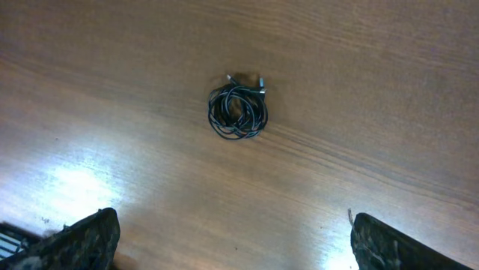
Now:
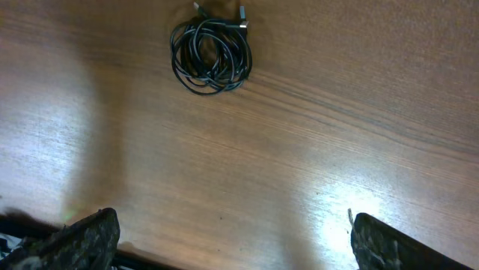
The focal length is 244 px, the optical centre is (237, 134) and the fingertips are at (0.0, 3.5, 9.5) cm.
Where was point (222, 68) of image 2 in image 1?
[245, 120]
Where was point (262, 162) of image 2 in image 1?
[274, 197]
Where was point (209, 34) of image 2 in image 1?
[236, 96]
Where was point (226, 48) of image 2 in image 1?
[249, 106]
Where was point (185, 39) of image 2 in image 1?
[219, 99]
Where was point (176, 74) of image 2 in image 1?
[210, 123]
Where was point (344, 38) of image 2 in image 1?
[336, 102]
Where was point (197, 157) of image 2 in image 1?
[220, 191]
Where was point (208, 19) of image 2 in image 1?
[237, 86]
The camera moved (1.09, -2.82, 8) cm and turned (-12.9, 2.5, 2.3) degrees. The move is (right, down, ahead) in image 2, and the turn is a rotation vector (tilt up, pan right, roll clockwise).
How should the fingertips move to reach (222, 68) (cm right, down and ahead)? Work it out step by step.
In image 1: (245, 120)
Lens distortion: small
With the camera's turn undone = (245, 120) rotated by (12.9, -2.5, -2.3) degrees = (233, 63)
Shift in x = 233 - 222 = 11 px
Pixels from centre = 233 - 237 = -4 px
Depth = (focal length * move right - pixels from centre * move ahead) / shift = (244 * 1.09 - (-4) * 8) / 11 = (265.96 - (-32)) / 11 = 297.96 / 11 = 27.1 cm
Right of the camera = (x - centre x) * depth / focal length = (222 - 237) * 27.1 / 244 = -1.7 cm
Down from the camera = (y - centre y) * depth / focal length = (68 - 134) * 27.1 / 244 = -7.3 cm
From the fingertips = (right, down, depth) - fingertips = (-1.7, -7.3, 27.1) - (0.0, 3.5, 9.5) = (-1.7, -10.8, 17.6) cm
Between the fingers? no
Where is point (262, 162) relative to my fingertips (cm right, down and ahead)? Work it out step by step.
In image 1: (274, 197)
Lens distortion: small
With the camera's turn undone = (274, 197) rotated by (12.9, -2.5, -2.3) degrees = (263, 139)
Shift in y = 139 - 162 = -23 px
Pixels from centre = 139 - 134 = 5 px
Depth = (focal length * move down - pixels from centre * move ahead) / shift = (244 * (-2.82) - 5 * 8) / (-23) = (-688.08 - 40) / (-23) = -728.08 / (-23) = 31.7 cm
Right of the camera = (x - centre x) * depth / focal length = (262 - 237) * 31.7 / 244 = 3.2 cm
Down from the camera = (y - centre y) * depth / focal length = (162 - 134) * 31.7 / 244 = 3.6 cm
From the fingertips = (right, down, depth) - fingertips = (3.2, 3.6, 31.7) - (0.0, 3.5, 9.5) = (3.2, 0.1, 22.2) cm
Between the fingers? no
